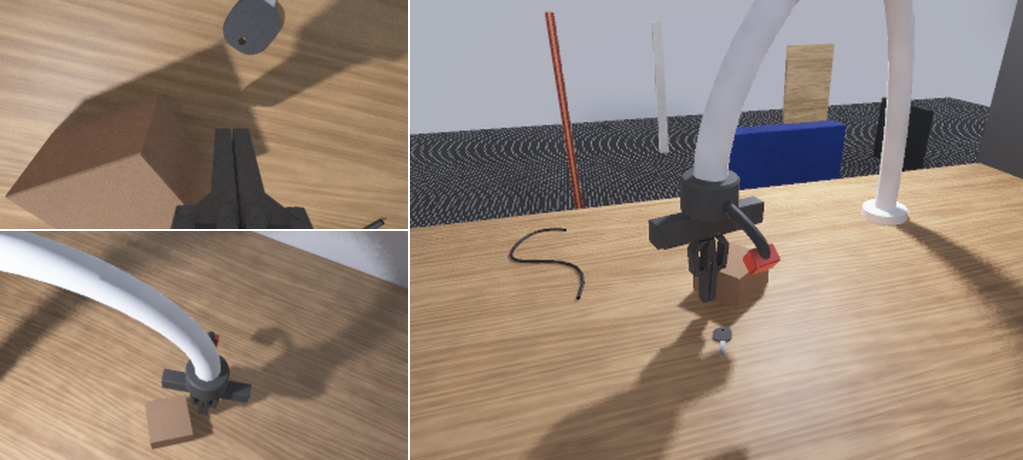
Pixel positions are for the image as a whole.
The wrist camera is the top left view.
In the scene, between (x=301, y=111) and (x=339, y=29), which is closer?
(x=339, y=29)

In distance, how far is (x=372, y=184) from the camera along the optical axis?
7.82 inches

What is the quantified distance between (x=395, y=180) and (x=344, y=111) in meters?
0.095

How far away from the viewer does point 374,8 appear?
0.116 m

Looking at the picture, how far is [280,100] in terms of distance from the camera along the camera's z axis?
0.149 m

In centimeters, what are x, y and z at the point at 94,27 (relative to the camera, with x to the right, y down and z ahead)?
(-5.5, -4.4, 12.3)

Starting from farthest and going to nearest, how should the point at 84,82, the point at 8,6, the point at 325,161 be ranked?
1. the point at 325,161
2. the point at 84,82
3. the point at 8,6

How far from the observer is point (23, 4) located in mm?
117

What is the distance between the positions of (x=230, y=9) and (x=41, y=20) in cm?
9.3

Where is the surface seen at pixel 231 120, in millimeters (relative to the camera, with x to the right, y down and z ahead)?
(18, 4, 159)

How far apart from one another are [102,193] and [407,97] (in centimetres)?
18.2

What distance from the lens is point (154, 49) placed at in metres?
0.130

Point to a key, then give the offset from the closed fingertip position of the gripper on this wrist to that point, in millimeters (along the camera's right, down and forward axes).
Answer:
(252,25), offset (8, -57, -19)

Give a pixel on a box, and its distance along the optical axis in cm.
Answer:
(115, 171), 11.3 cm

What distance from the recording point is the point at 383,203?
215mm

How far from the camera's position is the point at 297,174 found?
19.2 cm

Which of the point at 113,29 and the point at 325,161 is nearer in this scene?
the point at 113,29

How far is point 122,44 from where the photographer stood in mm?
128

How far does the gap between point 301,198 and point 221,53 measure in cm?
15.2
